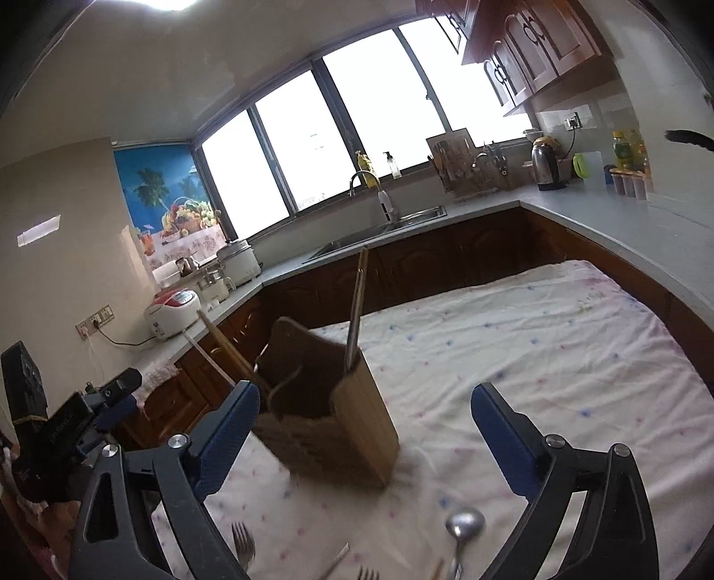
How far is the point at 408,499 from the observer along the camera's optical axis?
0.22 meters

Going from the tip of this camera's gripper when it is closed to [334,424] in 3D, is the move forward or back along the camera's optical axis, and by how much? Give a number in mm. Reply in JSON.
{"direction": "forward", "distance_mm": 77}

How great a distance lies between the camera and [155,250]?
1466 mm

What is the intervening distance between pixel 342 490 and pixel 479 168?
5.130ft

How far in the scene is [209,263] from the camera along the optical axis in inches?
69.13

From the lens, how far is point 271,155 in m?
1.84

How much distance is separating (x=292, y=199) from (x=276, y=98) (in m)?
0.89

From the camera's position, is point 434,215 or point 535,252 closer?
point 535,252

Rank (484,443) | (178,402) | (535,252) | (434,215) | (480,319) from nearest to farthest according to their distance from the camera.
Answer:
1. (484,443)
2. (480,319)
3. (178,402)
4. (535,252)
5. (434,215)

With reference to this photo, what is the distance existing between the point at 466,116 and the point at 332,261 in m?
1.36

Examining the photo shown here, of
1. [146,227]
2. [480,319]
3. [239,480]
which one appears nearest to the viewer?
[239,480]

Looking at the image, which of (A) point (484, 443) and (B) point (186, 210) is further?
(B) point (186, 210)

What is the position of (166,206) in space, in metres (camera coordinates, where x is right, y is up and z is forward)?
(-1.474, 0.748, 1.582)

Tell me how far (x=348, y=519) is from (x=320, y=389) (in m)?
0.14

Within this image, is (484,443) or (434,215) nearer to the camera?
(484,443)

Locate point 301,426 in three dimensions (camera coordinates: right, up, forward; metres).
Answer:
(-0.054, -0.107, 0.224)

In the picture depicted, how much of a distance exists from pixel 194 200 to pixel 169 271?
0.77 meters

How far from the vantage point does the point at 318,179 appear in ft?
6.17

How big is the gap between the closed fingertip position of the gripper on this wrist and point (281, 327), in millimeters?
160

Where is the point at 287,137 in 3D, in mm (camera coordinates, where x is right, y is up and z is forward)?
(-579, 1292, 1771)

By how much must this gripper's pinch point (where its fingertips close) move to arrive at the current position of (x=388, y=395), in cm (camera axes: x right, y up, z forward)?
(3.5, -9.1, 24.6)

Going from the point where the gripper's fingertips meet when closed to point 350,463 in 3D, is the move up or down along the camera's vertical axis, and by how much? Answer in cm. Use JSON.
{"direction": "down", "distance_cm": 11.7}

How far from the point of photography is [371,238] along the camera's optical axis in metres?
1.35

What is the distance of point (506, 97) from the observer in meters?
1.07

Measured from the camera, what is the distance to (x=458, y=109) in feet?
4.67

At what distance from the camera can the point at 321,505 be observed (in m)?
0.24

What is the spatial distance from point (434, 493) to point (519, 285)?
41.2 cm
